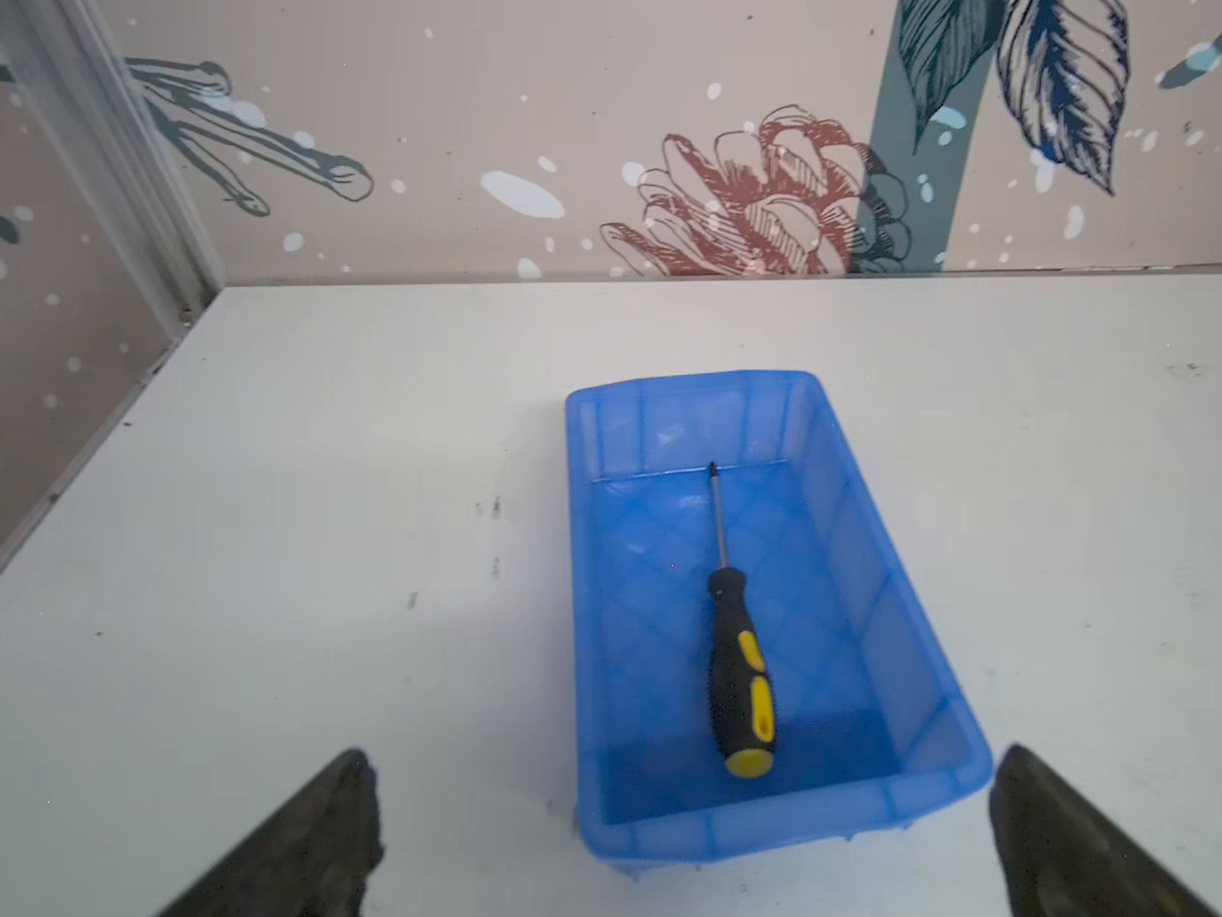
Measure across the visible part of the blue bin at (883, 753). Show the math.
Actual span ≈ 19.8 cm
Opposite edges: (724, 372), (793, 843)
Span in the image = √((793 − 724)² + (843 − 372)²) = 476 px
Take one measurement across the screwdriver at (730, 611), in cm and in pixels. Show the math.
Actual span ≈ 15.3 cm
Opposite edges: (715, 464), (749, 778)
Span in the image = √((749 − 715)² + (778 − 464)²) = 316 px
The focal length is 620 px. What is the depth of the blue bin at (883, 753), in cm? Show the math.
Distance = focal length × actual span ÷ span in the image = 620 × 19.8 ÷ 476 = 25.8 cm
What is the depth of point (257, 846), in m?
0.074
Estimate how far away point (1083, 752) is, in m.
0.260
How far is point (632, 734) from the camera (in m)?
0.254
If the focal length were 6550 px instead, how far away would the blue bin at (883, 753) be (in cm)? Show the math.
Distance = focal length × actual span ÷ span in the image = 6550 × 19.8 ÷ 476 = 272.5 cm
